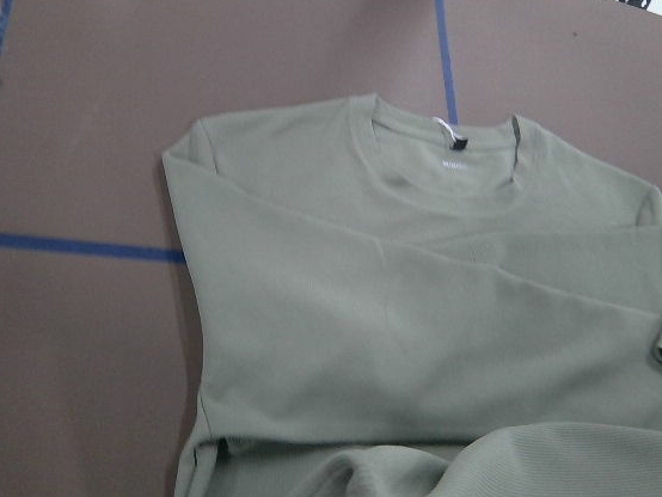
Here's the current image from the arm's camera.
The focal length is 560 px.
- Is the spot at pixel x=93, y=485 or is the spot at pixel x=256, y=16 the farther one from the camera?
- the spot at pixel x=256, y=16
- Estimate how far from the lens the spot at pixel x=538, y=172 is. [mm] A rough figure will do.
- 563 mm
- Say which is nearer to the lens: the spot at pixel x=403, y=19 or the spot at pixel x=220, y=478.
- the spot at pixel x=220, y=478
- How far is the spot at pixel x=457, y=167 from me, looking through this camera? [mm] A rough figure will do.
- 529 mm
